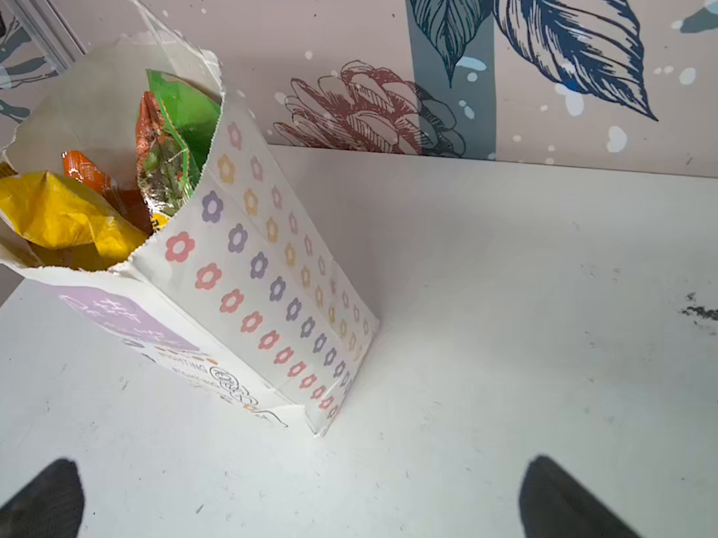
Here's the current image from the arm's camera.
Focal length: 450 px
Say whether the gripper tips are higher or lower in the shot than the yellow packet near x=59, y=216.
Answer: Lower
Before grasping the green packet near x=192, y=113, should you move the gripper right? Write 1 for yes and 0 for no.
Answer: 0
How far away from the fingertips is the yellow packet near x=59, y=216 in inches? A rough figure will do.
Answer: Around 10 inches
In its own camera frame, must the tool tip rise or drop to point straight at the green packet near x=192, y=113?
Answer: Up
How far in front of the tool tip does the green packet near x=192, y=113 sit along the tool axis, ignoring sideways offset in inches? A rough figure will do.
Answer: Around 10 inches
